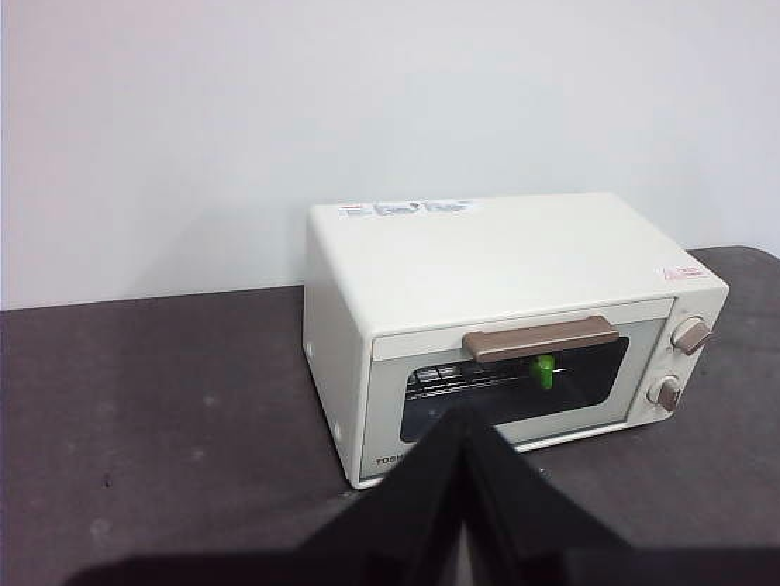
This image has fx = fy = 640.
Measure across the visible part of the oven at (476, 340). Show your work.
True size ≈ 41.4 cm
Edge pixels: (303, 347), (711, 331)
Size in the image = √((711 - 303)² + (347 - 331)²) = 408 px
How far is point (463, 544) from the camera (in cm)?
50.9
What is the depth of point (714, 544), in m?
0.612
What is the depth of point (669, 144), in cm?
99.2
